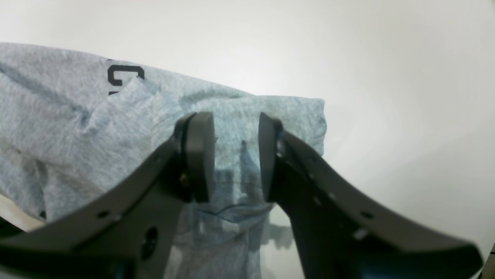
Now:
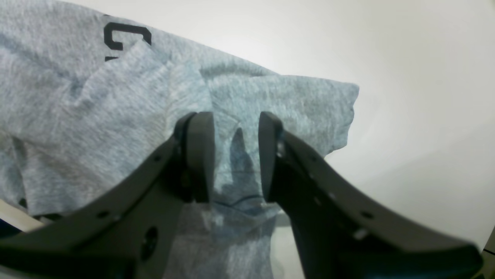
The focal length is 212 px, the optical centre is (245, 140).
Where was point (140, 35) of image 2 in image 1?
[136, 73]
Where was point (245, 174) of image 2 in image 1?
[227, 184]
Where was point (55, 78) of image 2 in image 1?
[70, 112]
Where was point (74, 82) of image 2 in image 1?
[84, 114]
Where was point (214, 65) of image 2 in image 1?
[195, 92]
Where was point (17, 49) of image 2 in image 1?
[39, 90]
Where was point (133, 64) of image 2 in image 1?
[129, 97]
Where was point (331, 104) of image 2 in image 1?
[300, 118]
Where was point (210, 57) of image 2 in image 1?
[192, 85]
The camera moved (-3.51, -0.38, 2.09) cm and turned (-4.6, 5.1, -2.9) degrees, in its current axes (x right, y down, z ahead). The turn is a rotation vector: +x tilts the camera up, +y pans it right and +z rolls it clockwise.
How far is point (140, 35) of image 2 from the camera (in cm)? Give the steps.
In image 1: (136, 73)
Lens distortion: small
With the camera's turn undone = (136, 73) rotated by (4.6, -5.1, 2.9) degrees = (111, 43)
Shift in x = 111 − 140 = -29 px
Pixels from centre = 111 − 245 = -134 px
Depth = (focal length × move right − pixels from centre × move ahead) ÷ shift = (212 × (-3.51) − (-134) × 2.09) ÷ (-29) = (-744.12 − (-280.06)) ÷ (-29) = -464.06 ÷ (-29) = 16.0 cm
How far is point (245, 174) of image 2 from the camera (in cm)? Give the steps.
In image 1: (227, 184)
Lens distortion: small
With the camera's turn undone = (227, 184) rotated by (4.6, -5.1, 2.9) degrees = (206, 165)
Shift in x = 206 − 245 = -39 px
Pixels from centre = 206 − 245 = -39 px
Depth = (focal length × move right − pixels from centre × move ahead) ÷ shift = (212 × (-3.51) − (-39) × 2.09) ÷ (-39) = (-744.12 − (-81.51)) ÷ (-39) = -662.61 ÷ (-39) = 17.0 cm
